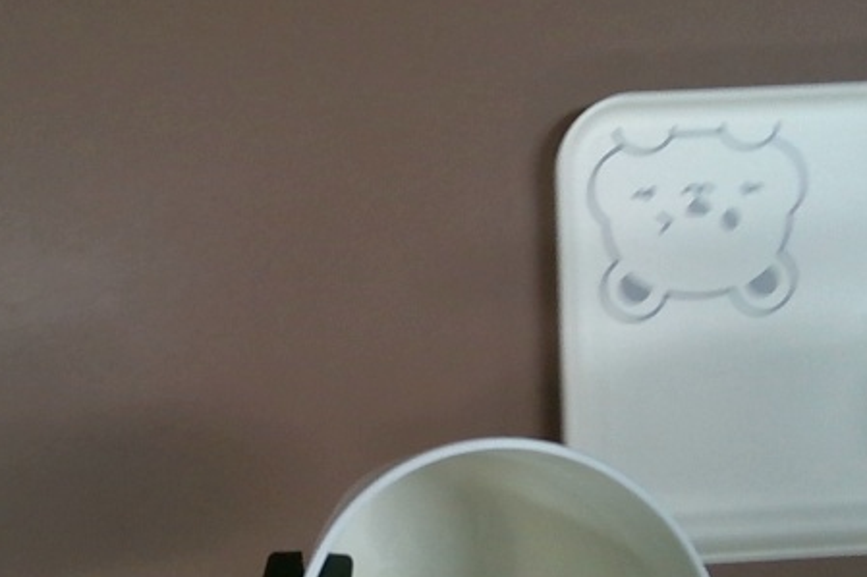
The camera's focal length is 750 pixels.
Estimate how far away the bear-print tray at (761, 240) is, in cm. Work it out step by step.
Physical span: about 22.4 cm
Edge pixels: (759, 90), (770, 557)
Span in the image = sqrt((770 - 759)^2 + (557 - 90)^2) = 467 px
Distance from the camera = focal length * physical span / span in the image = 750 * 22.4 / 467 = 36.0 cm
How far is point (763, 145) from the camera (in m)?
0.349
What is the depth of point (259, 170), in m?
0.350
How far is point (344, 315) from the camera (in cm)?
35.6
